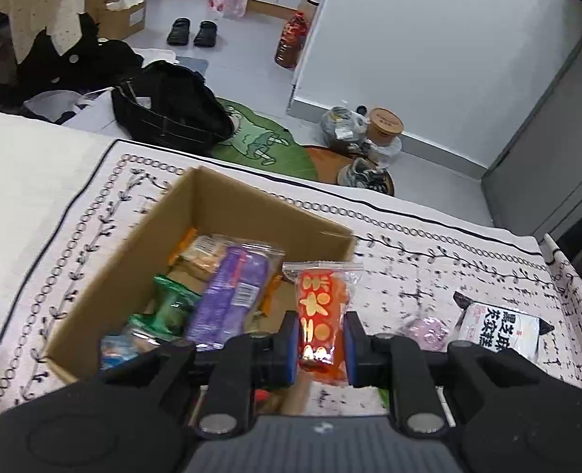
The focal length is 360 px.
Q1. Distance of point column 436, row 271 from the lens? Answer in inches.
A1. ~15.6 in

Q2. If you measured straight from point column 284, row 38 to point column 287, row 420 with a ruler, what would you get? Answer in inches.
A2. ~66.7 in

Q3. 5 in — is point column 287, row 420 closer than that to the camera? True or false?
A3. true

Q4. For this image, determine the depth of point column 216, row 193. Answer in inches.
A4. ~11.8 in

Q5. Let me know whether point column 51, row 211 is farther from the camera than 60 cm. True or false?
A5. false

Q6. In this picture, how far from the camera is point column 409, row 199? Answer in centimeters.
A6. ~122.1 cm

